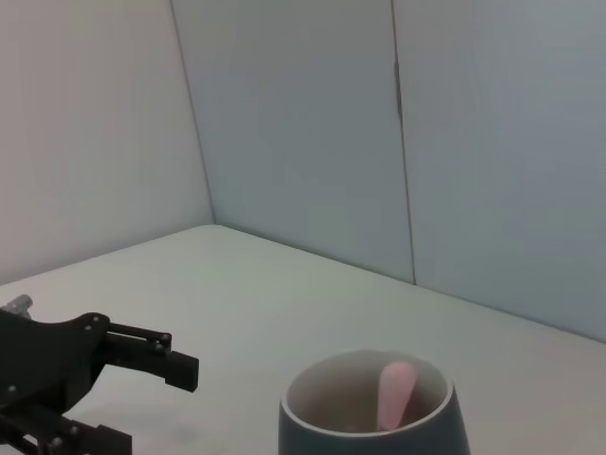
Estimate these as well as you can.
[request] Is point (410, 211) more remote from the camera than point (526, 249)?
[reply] yes
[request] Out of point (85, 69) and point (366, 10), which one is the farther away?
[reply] point (85, 69)
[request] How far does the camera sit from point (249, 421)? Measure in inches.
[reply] 18.1 inches
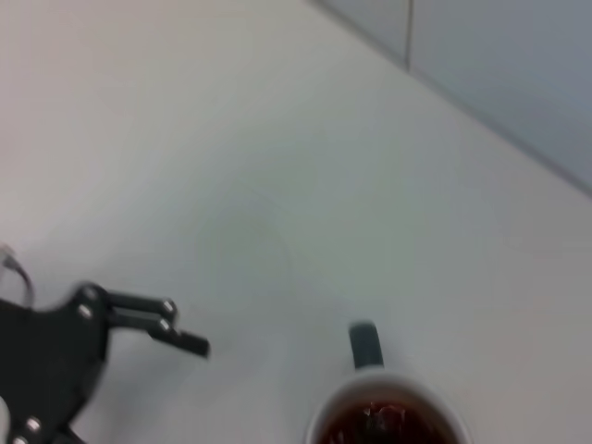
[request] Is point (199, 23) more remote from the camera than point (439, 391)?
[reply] yes
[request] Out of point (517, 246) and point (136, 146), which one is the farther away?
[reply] point (136, 146)
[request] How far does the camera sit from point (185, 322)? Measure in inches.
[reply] 16.1 inches
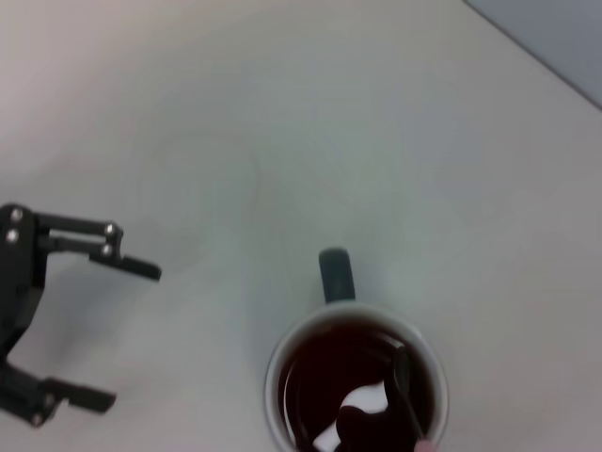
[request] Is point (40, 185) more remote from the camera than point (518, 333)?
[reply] yes
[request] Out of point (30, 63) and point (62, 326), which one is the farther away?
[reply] point (30, 63)
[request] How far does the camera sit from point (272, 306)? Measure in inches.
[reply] 13.8 inches
